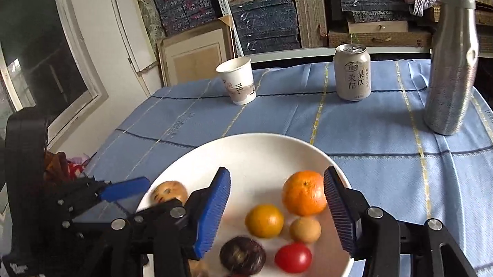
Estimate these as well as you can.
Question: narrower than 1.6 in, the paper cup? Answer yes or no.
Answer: no

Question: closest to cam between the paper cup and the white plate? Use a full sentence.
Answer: Weighing the paper cup against the white plate for camera distance, the nearer is the white plate.

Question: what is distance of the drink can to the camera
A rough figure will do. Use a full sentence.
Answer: The distance from the camera to the drink can is 12 in.

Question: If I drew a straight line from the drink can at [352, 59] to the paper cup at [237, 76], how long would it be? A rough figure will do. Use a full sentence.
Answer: The vector from the drink can at [352, 59] to the paper cup at [237, 76] has a length of 8 in.

